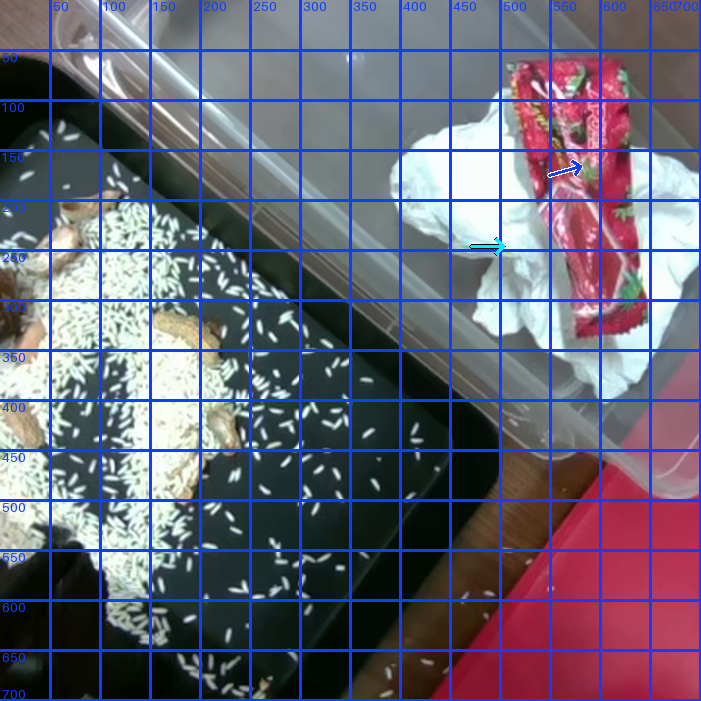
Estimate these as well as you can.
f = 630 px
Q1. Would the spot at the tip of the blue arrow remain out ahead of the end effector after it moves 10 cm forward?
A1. yes

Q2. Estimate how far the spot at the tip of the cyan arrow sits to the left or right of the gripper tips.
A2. right by 4.4 cm

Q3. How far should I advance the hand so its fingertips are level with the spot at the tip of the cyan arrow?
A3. ~20.6 cm

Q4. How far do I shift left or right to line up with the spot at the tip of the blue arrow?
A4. right by 7.9 cm

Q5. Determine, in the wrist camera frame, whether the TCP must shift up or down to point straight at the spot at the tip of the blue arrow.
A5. up

